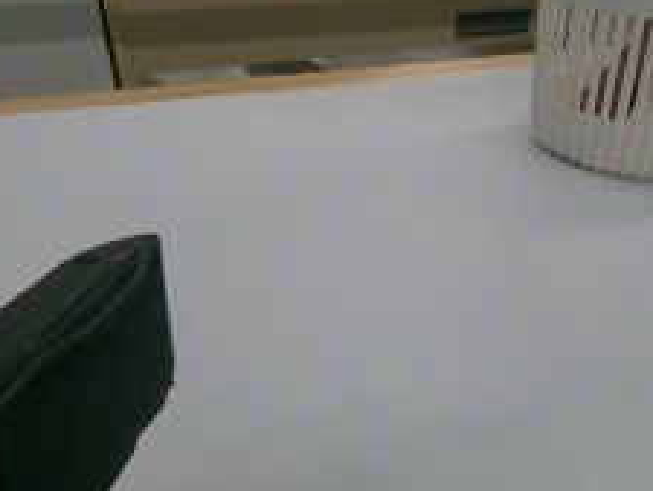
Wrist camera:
(1) Is the spot at pixel (454, 352) nearer the camera than the spot at pixel (639, 480), or is it the reverse? Reply in plain English.
Solution: The nearer one is the spot at pixel (639, 480).
(2) how far away is the spot at pixel (207, 358) from the camera in this shot
[millimetres] Reply in plain English.
Solution: Depth: 216 millimetres.
(3) What's the z-distance of the spot at pixel (381, 120) from the camera? [millimetres] Reply in plain English.
Solution: Approximately 386 millimetres.
(4) How far into the scene is the spot at pixel (262, 445), counting from the camera? [millimetres] Reply in plain English.
Solution: Its depth is about 184 millimetres.
(5) Which sits closer to the camera, the spot at pixel (503, 172) or the spot at pixel (306, 483), in this frame? Reply in plain English.
Solution: The spot at pixel (306, 483) is nearer the lens.
